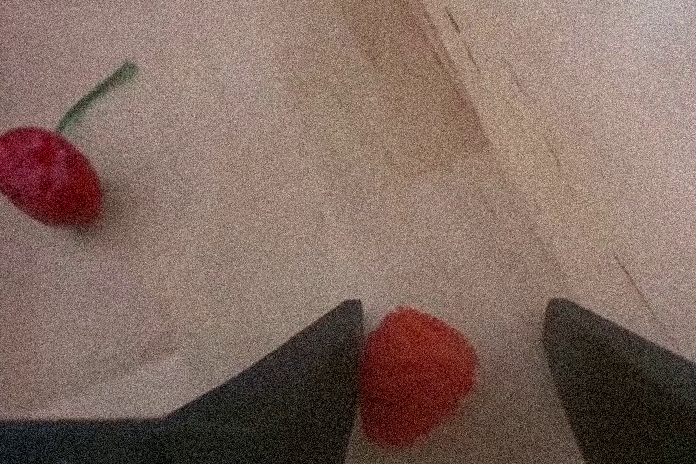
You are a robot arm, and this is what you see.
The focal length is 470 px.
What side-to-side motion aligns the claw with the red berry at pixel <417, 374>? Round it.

0.01 m left, roughly.

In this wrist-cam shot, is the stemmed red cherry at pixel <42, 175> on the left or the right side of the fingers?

I'm going with left.

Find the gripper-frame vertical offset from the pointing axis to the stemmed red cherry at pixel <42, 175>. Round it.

0.03 m up.

